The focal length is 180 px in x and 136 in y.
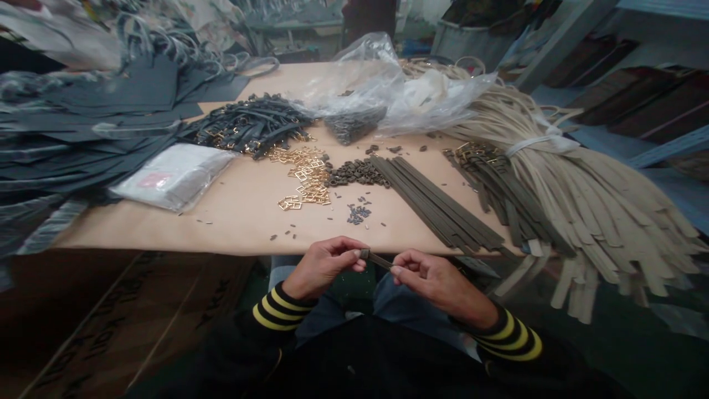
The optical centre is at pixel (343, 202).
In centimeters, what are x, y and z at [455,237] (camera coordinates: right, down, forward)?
(19.0, 7.9, 29.8)

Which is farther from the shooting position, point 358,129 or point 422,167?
point 358,129

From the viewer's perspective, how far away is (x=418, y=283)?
198 millimetres

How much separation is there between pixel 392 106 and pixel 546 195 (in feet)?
1.304

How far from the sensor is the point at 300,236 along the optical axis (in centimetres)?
31.7

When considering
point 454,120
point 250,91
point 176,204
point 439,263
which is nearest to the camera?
point 439,263

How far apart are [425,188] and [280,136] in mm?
407

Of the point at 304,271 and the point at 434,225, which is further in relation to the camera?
the point at 434,225

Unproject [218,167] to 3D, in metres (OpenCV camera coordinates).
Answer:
(-0.301, -0.111, 0.422)

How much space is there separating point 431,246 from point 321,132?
48.2 cm

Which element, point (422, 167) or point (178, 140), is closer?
point (422, 167)

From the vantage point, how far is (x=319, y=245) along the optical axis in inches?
9.32

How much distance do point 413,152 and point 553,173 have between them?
0.843 feet

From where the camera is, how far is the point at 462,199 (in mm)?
349

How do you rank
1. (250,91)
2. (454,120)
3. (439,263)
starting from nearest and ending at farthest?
1. (439,263)
2. (454,120)
3. (250,91)

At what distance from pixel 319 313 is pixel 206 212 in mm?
337

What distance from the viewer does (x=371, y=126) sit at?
0.482 m

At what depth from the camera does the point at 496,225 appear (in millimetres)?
314

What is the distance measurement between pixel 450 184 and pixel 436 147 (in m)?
0.157

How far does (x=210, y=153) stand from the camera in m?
0.412

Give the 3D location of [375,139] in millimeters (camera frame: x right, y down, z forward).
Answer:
(86, -227, 479)

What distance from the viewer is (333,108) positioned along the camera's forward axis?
0.418m

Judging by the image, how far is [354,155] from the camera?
17.49 inches
